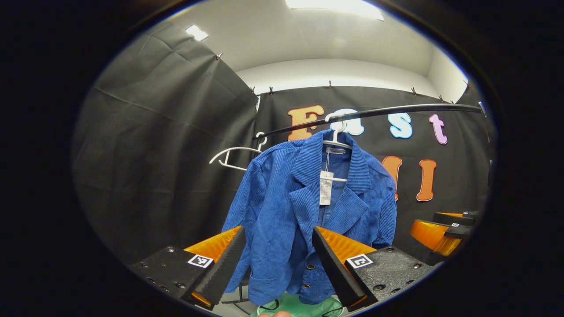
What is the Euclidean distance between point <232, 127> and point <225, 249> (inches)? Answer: Roughly 37 in.
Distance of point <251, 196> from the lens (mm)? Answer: 320 mm from the camera.
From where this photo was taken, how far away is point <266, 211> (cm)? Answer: Around 28 cm.
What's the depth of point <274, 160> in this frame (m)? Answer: It's about 0.32 m away.
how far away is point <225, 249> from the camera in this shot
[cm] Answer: Close to 9 cm.
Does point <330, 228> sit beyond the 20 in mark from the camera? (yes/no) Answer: No.
